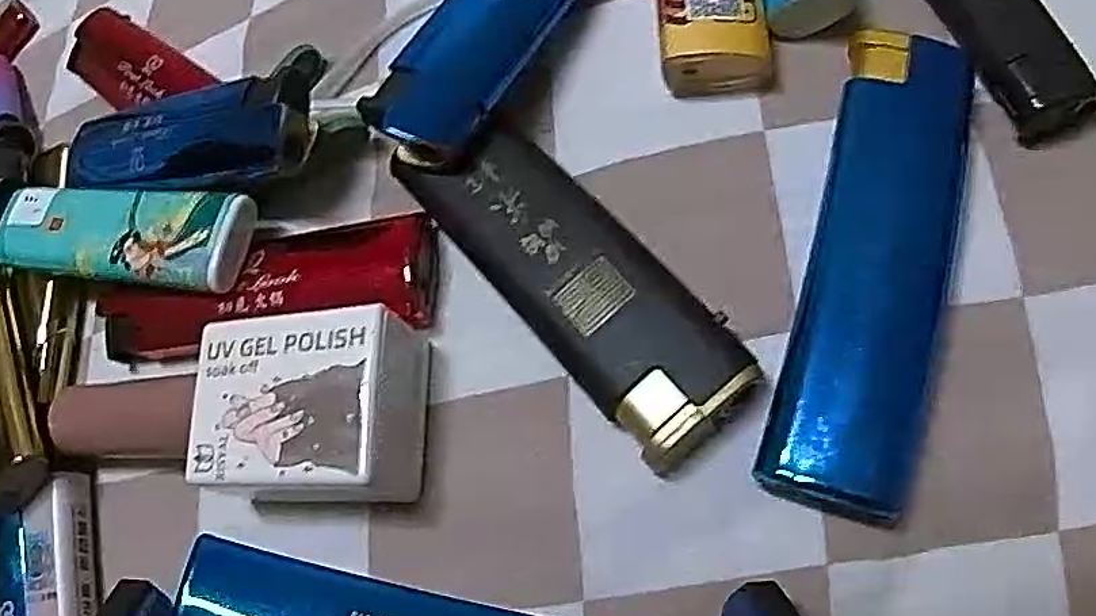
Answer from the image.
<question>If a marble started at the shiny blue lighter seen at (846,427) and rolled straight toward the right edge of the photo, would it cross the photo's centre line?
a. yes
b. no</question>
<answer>b. no</answer>
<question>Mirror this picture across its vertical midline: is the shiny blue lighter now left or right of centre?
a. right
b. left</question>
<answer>b. left</answer>
